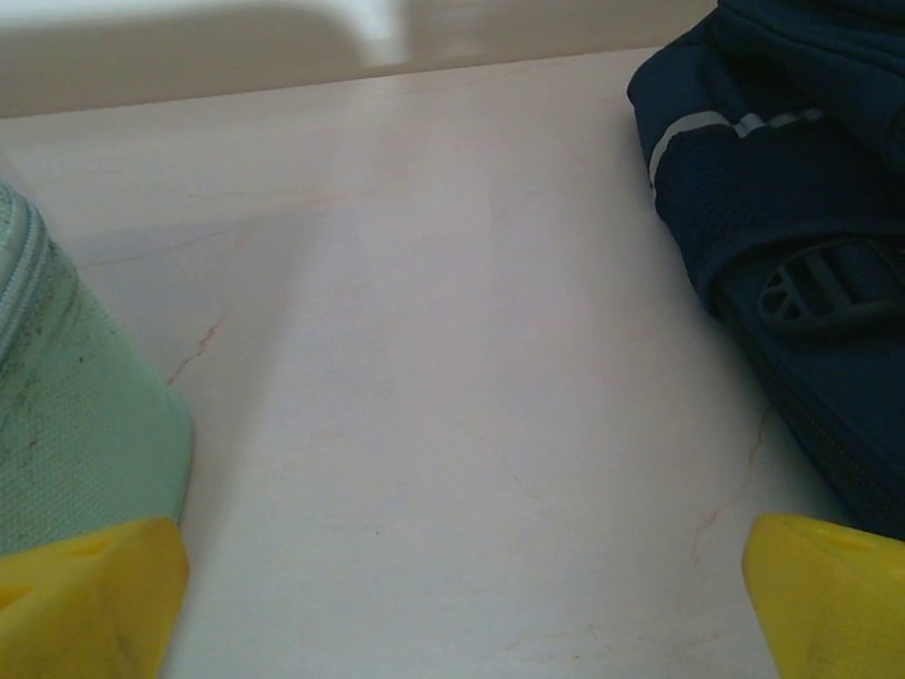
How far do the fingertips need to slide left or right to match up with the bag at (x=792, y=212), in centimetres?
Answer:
10.9 centimetres to the right.
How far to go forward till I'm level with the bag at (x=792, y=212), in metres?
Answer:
Roughly 0.113 metres ahead of the tips.
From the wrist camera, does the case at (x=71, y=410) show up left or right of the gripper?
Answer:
For the case at (x=71, y=410), it's left.
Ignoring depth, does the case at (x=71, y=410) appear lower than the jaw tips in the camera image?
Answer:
No.
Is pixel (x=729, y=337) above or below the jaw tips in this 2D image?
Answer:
In the 2D image, pixel (x=729, y=337) is above the jaw tips.
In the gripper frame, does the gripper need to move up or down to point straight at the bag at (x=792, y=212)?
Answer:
Go up.
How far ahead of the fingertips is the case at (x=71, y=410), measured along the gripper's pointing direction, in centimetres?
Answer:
The case at (x=71, y=410): 3.9 centimetres.
